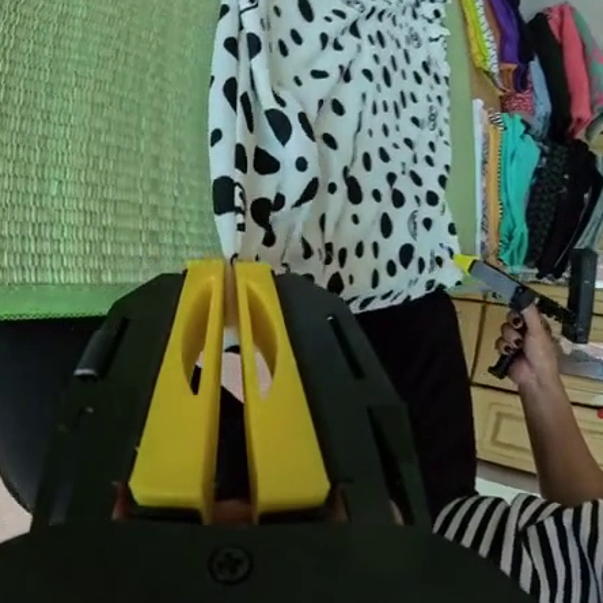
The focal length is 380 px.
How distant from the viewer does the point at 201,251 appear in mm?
243

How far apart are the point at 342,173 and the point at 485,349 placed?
142.5cm

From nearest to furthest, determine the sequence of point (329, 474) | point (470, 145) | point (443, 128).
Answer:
1. point (329, 474)
2. point (443, 128)
3. point (470, 145)

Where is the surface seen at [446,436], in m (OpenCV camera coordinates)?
(0.210, 0.191, 0.519)

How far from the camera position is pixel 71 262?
0.173 m

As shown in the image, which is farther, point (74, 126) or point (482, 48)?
point (482, 48)

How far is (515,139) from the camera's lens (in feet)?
2.507

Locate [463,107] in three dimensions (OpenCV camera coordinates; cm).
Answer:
(34.8, -38.5, 70.1)

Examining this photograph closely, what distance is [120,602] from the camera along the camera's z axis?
41 millimetres

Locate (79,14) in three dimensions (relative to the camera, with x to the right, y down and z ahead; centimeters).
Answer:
(-12.0, -16.5, 15.4)

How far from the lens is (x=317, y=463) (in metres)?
0.070

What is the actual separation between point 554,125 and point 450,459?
43.61 inches

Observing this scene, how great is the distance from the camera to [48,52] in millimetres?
147

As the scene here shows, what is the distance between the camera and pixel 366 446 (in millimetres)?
74

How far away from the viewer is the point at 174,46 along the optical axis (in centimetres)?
20.6

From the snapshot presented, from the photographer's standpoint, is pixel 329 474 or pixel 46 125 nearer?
pixel 329 474

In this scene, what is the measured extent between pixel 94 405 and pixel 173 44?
0.775 feet

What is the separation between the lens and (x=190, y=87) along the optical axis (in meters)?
0.220

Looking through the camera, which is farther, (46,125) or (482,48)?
(482,48)

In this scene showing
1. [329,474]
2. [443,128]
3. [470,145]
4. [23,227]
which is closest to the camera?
[329,474]

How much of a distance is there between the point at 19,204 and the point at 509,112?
4.135 feet

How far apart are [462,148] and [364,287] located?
1.546 feet

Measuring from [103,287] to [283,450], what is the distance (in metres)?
0.160
